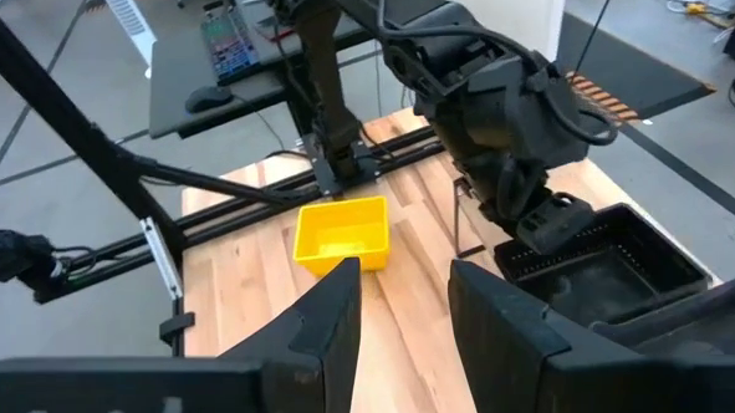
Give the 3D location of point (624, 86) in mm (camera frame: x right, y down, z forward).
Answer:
(1488, -693, 2296)

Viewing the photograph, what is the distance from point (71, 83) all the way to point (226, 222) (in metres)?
3.718

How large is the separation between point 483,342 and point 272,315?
634 millimetres

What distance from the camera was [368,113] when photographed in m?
2.405

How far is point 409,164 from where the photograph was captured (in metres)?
0.850

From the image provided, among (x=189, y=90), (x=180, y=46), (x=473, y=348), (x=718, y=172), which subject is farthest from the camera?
(x=718, y=172)

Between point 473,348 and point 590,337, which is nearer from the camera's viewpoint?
point 590,337

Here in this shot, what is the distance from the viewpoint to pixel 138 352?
66.52 inches

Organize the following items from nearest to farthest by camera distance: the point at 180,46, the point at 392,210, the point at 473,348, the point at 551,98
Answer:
the point at 473,348 → the point at 551,98 → the point at 392,210 → the point at 180,46

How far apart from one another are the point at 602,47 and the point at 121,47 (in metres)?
4.135

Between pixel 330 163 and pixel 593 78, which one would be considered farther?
pixel 593 78

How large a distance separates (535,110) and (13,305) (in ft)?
8.499

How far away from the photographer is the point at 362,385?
570 mm

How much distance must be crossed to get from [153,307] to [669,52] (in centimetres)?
320.3

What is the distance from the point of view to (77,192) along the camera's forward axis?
2.525 meters

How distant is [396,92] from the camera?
2.503 metres

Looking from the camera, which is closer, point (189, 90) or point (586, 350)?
point (586, 350)

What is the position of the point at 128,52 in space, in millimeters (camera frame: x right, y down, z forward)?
(-2231, -1436, 3759)

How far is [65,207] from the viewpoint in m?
2.443

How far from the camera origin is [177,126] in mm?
1015

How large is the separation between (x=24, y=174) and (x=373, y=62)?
2.527 meters

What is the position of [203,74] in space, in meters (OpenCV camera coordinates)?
(-0.479, -0.387, 1.178)

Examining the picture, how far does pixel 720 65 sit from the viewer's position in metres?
2.261
